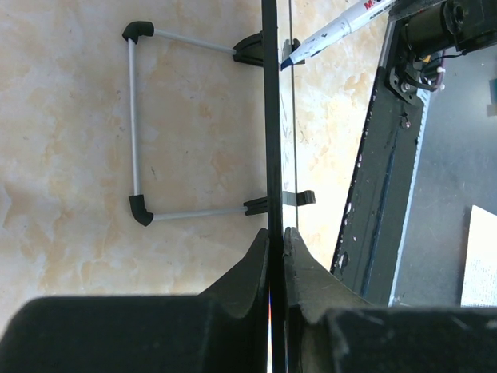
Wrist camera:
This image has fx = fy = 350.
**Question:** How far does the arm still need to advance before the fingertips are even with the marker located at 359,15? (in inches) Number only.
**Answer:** 3.0

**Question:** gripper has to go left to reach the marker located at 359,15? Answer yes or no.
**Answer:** no

